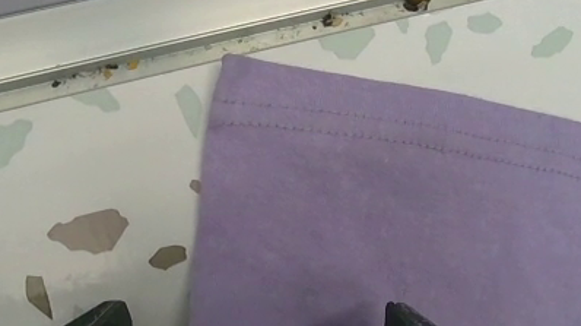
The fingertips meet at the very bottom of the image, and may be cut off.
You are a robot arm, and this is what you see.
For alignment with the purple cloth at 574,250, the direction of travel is right.
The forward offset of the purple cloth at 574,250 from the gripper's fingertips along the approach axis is 0.028 m.
